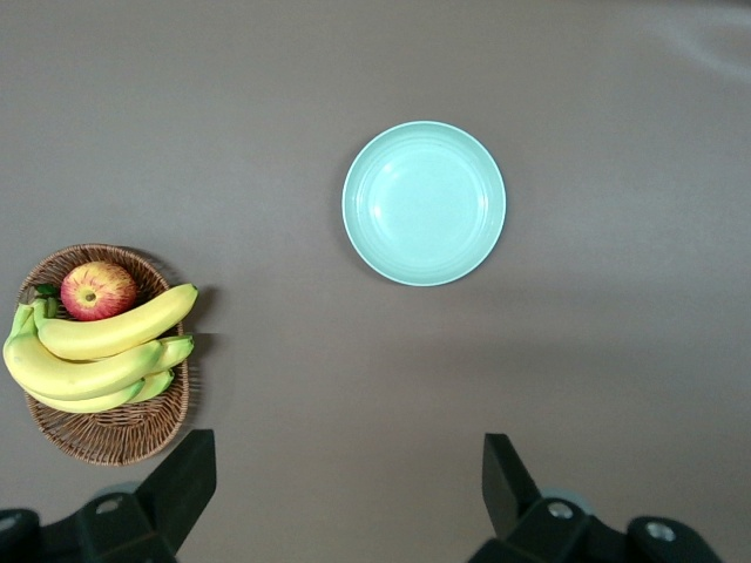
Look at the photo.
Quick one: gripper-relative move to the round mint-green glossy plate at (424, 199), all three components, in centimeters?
6.6cm to the right, then 13.4cm up, then 41.9cm forward
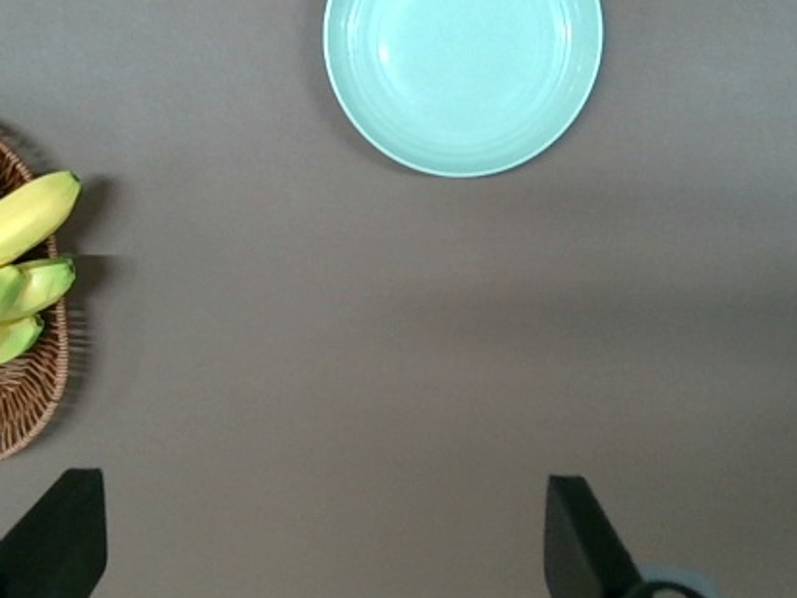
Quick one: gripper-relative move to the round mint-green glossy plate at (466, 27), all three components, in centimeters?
7.7cm to the right, then 17.9cm up, then 40.1cm forward
